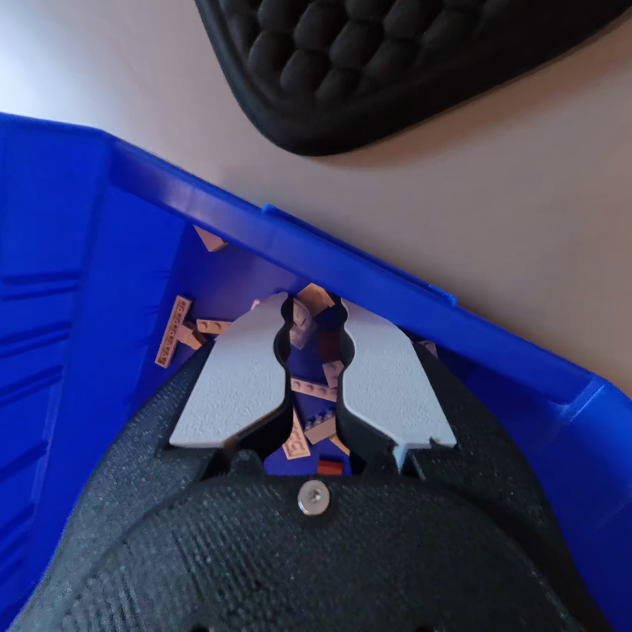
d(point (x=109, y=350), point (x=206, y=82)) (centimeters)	14.1
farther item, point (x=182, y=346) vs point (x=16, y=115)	point (x=182, y=346)
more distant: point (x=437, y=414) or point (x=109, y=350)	point (x=109, y=350)
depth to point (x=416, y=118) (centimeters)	12.0
